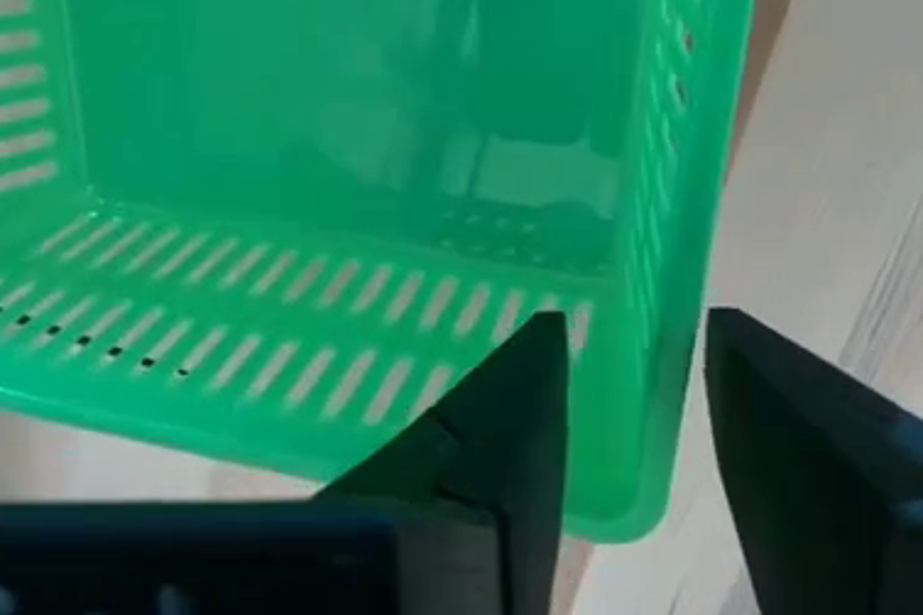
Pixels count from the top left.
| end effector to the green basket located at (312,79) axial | 10 centimetres |
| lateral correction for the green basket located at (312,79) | left |
